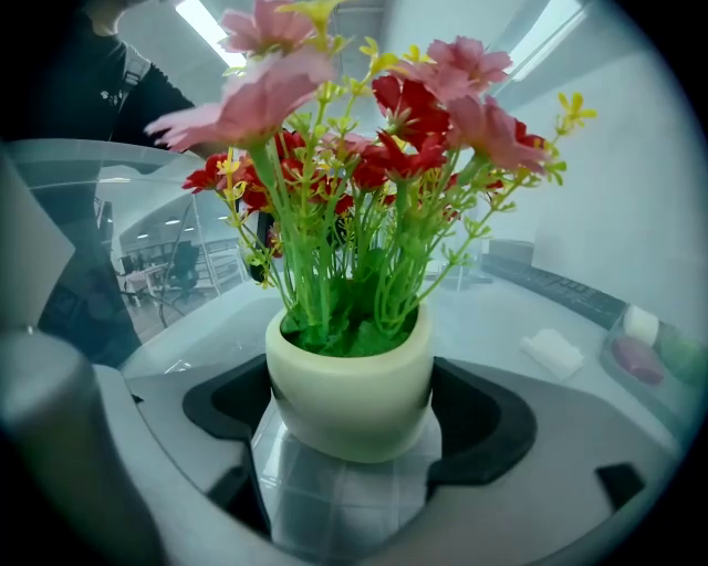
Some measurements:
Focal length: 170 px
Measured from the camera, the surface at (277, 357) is 6.9 cm away.
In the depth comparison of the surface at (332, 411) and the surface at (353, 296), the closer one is the surface at (332, 411).
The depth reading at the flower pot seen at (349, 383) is 5.7 cm.
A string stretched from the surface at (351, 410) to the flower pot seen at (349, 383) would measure 1.4 cm.
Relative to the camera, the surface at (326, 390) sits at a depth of 5.7 cm.
